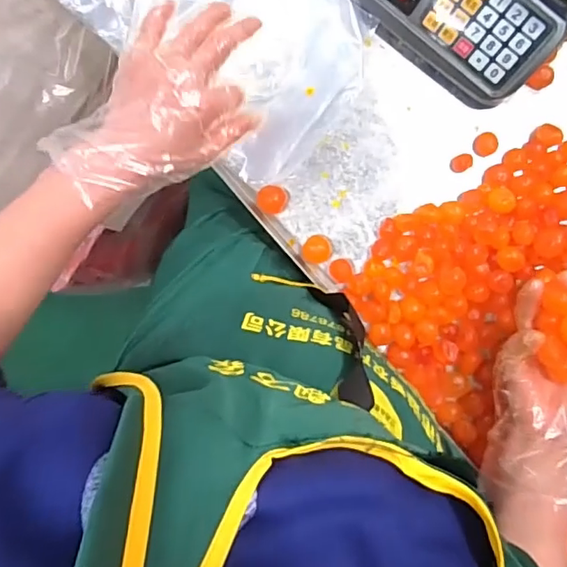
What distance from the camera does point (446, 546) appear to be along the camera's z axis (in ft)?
0.86

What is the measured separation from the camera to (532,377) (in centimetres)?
50.2

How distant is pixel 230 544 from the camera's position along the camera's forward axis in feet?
0.70

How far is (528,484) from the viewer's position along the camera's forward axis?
0.47 metres

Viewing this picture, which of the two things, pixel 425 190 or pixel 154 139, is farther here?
pixel 425 190

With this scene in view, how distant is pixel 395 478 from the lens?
0.27 meters

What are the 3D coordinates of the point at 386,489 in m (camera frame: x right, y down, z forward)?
(0.051, 0.094, 0.268)

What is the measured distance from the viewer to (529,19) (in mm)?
464

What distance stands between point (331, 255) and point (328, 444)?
0.36 m

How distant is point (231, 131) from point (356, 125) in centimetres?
20.2

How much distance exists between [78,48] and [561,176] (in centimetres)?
58.8

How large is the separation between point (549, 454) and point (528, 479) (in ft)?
0.10

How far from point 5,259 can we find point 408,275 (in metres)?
0.37

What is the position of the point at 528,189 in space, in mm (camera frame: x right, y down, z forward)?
(272, -105, 548)

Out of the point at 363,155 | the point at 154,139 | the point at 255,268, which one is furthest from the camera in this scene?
the point at 363,155

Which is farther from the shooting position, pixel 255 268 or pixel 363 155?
pixel 363 155

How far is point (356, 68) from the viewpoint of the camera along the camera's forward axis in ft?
1.88

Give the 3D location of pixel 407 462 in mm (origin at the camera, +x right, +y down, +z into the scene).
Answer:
(60, 80, 261)

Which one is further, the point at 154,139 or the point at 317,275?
the point at 317,275

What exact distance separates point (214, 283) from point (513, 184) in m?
0.34

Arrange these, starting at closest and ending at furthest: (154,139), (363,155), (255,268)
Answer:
(154,139) < (255,268) < (363,155)

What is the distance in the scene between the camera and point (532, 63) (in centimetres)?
48.8

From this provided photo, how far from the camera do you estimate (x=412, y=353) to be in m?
0.58
